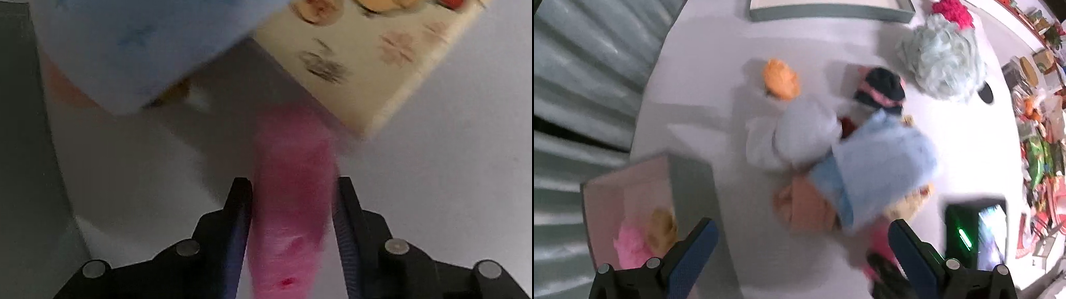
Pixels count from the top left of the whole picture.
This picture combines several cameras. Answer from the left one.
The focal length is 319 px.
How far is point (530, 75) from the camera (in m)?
0.099
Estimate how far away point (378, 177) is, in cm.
12.4
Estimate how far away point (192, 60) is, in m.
0.087
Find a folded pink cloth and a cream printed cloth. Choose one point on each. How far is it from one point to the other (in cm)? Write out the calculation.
Folded pink cloth: at (293, 221), depth ~ 10.7 cm
Cream printed cloth: at (392, 35), depth ~ 9.6 cm
Gap in the image plane ~ 7.0 cm
Depth gap = 10.7 - 9.6 = 1.1 cm
Distance = sqrt(gap in the image plane**2 + depth gap**2) = sqrt(7.0**2 + 1.1**2) = 7.1 cm
